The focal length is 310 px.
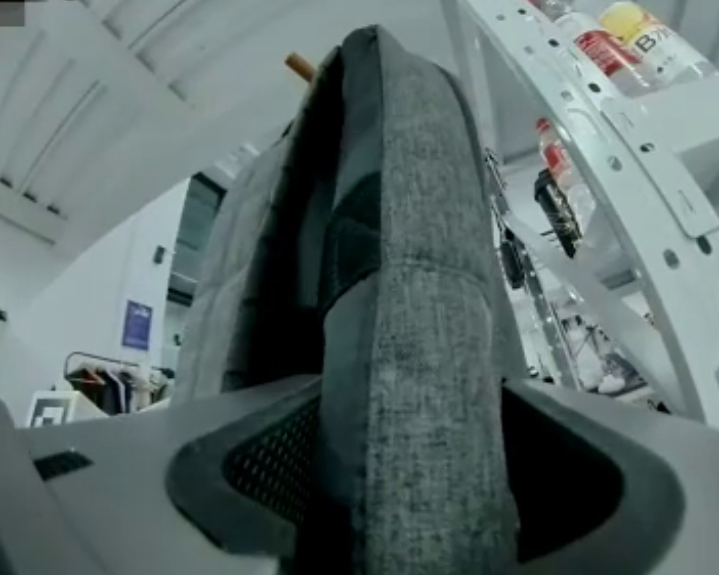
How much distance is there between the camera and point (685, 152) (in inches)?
3.78

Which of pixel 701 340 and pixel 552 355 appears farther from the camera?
pixel 552 355

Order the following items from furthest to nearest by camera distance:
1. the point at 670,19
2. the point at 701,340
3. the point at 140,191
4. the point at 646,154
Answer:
the point at 140,191, the point at 670,19, the point at 646,154, the point at 701,340

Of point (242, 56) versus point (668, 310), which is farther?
point (242, 56)

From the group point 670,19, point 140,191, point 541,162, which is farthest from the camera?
point 140,191

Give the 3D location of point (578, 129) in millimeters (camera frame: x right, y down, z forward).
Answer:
(119, -83, 128)

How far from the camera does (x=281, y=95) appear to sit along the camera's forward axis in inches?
49.45

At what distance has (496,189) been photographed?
70.1 centimetres

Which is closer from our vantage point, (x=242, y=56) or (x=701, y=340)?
(x=701, y=340)

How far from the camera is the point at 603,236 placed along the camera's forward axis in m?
0.27

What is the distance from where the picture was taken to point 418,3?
102.5 centimetres

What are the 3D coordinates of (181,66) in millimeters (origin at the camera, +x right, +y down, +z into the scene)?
(-966, -1048, 1273)

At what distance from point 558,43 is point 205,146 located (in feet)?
5.72

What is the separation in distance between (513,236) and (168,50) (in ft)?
5.73

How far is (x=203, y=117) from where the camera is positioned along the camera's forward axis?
135.5 cm

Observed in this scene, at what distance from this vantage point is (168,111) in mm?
1414

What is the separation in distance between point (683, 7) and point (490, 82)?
18.86 inches

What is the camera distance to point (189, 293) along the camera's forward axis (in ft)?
12.93

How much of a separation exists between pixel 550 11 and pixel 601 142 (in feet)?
0.54

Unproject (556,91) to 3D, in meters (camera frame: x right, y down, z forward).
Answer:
(0.117, -0.117, 0.139)

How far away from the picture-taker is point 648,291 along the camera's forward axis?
0.10 meters

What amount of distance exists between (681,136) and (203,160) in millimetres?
1907

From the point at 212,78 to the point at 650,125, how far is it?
1846mm
